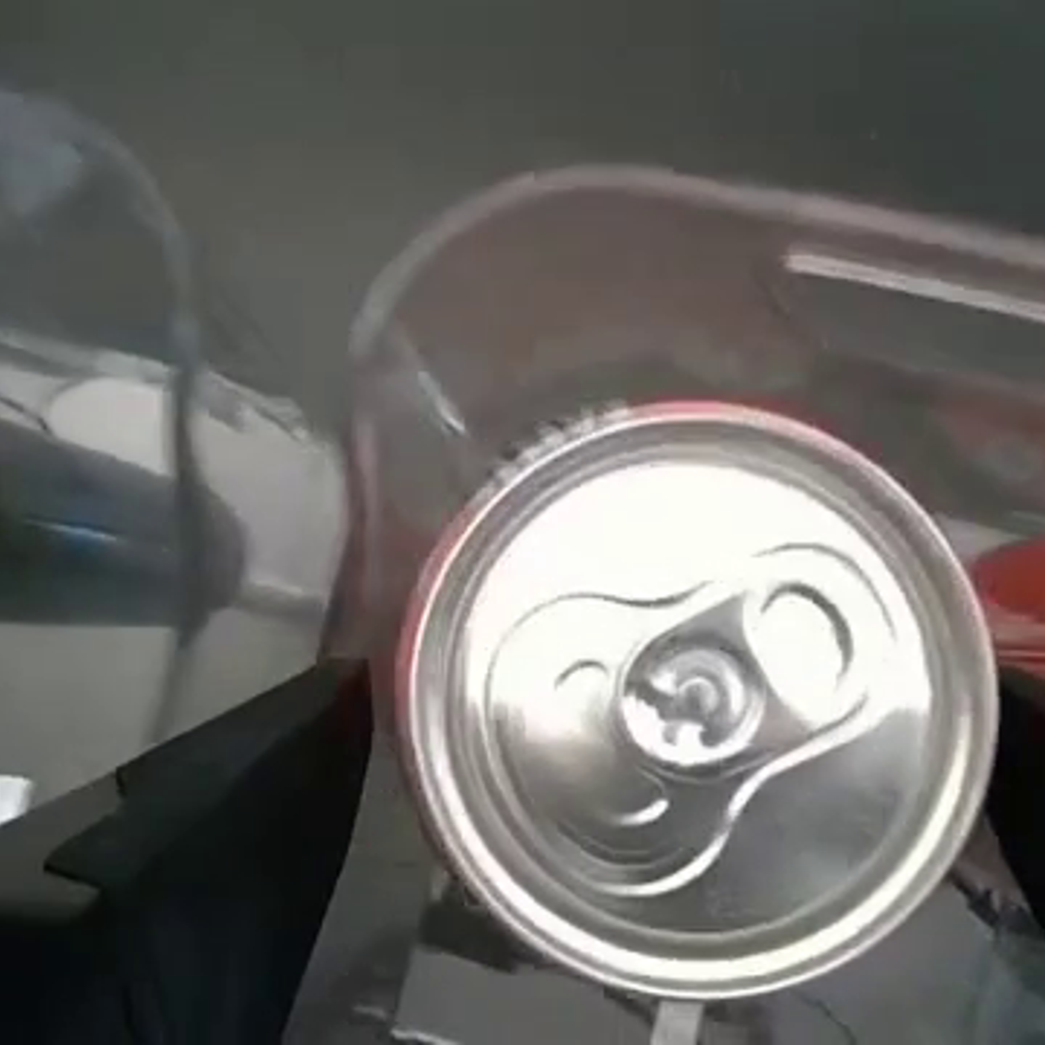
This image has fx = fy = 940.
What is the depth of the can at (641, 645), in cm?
7.7
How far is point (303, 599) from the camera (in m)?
0.218
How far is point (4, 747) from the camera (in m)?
0.217
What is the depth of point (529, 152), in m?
0.229
